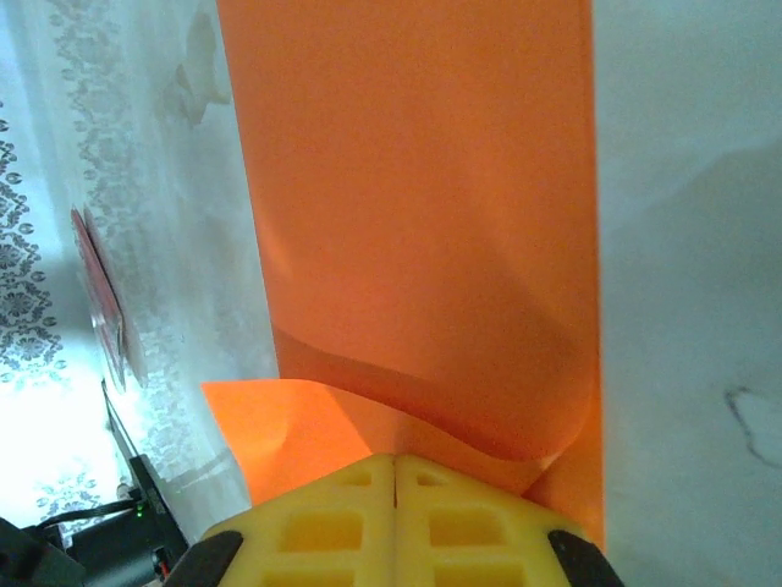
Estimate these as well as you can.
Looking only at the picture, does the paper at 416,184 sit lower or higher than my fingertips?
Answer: The paper at 416,184 is higher in the picture.
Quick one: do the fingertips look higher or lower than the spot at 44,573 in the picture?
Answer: The fingertips are higher in the picture.
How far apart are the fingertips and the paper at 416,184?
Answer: About 5.6 cm from the paper at 416,184.
